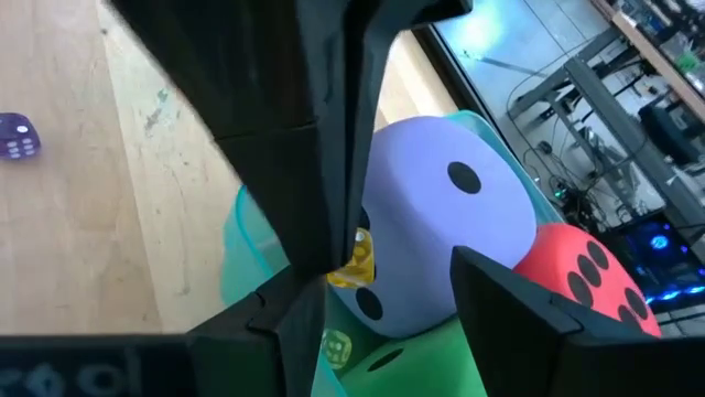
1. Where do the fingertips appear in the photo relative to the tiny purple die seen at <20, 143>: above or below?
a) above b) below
b
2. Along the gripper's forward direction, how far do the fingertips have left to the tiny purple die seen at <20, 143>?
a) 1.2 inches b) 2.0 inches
b
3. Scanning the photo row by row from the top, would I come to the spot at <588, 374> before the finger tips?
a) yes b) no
b
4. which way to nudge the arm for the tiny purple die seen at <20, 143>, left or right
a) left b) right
a
